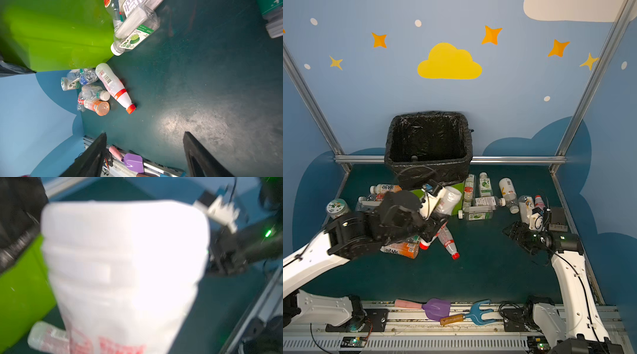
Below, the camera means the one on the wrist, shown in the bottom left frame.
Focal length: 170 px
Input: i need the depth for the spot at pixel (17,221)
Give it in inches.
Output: around 7.0 inches
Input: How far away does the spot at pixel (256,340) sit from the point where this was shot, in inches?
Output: around 16.9 inches
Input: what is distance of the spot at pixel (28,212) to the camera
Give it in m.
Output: around 0.188 metres
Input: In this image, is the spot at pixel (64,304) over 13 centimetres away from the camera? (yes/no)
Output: no
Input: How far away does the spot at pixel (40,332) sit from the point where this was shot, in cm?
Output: around 33.5 centimetres
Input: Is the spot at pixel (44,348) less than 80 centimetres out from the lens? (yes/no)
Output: yes
